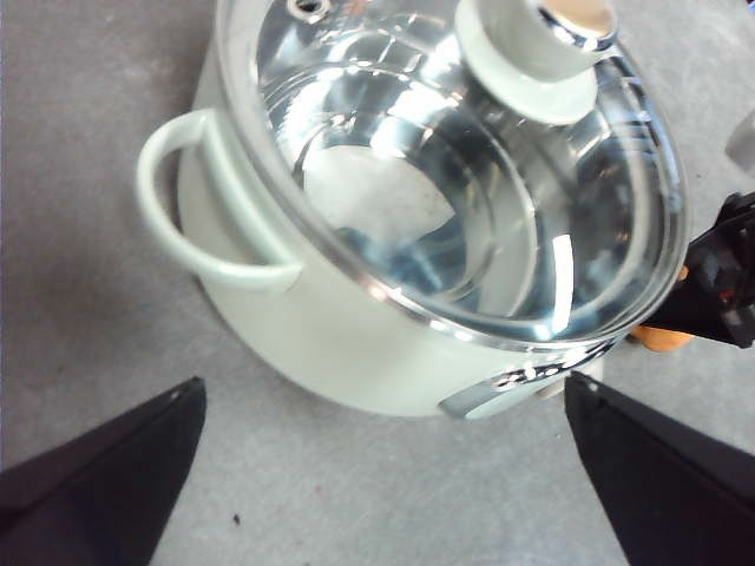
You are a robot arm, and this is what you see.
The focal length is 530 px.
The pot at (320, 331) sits 4 inches from the gripper's fingertips.
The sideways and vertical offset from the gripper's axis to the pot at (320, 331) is 1 inch to the left and 1 inch down.
